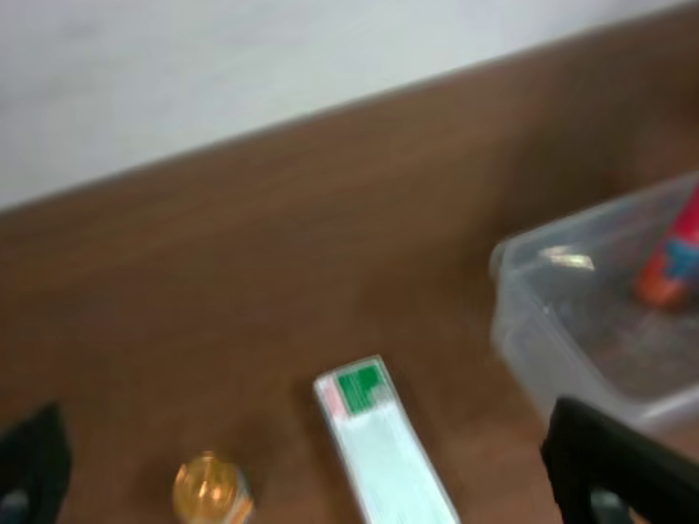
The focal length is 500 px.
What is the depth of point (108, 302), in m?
0.48
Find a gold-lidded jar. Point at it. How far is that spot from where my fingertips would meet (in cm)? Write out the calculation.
Where the fingertips would meet: at (307, 426), depth ≈ 9.5 cm
Gold-lidded jar: at (210, 494), depth ≈ 29.8 cm
Ahead = object depth - fingertip depth = 29.8 - 9.5 = 20.3 cm
Right of the fingertips ≈ -6.1 cm
Down from the fingertips ≈ 11.3 cm
Straight-line distance = √(ahead² + right² + down²) = √(20.3² + (-6.1)² + 11.3²) = 24.0 cm
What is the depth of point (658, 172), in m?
0.50
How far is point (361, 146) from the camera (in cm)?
58.7
